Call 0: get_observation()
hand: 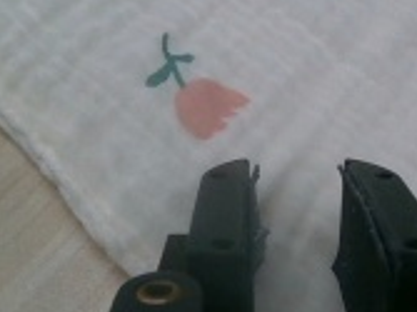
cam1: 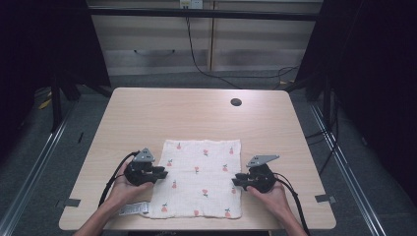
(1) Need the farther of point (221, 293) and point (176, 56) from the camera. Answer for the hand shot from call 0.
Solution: Farther: point (176, 56)
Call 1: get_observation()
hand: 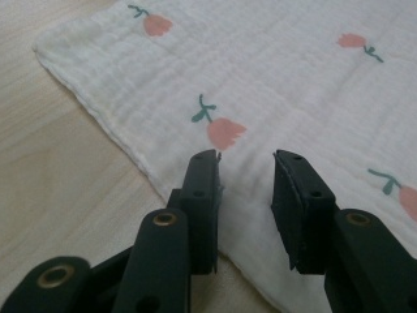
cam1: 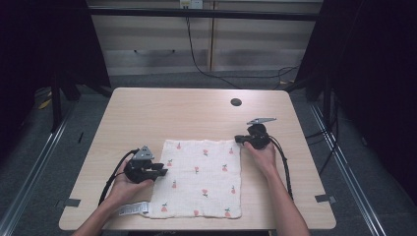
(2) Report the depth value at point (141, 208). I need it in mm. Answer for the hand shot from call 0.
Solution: Estimated at 118 millimetres.
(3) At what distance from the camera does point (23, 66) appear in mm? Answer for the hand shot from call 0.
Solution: Depth: 135 millimetres.
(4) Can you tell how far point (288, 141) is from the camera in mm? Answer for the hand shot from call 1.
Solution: Somewhere near 129 millimetres.
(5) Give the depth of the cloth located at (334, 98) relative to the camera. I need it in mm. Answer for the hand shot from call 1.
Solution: 142 millimetres.
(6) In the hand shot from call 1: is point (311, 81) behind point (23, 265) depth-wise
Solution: yes
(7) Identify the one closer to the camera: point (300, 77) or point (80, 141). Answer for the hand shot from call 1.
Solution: Looks like point (80, 141).
